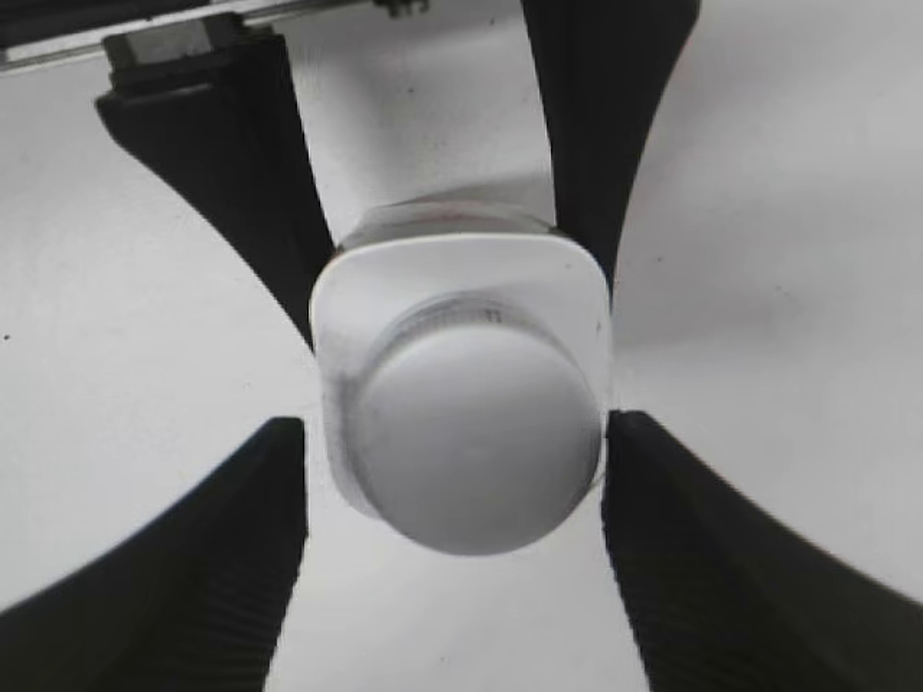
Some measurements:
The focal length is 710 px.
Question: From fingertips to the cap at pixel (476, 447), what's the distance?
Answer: 2.4cm

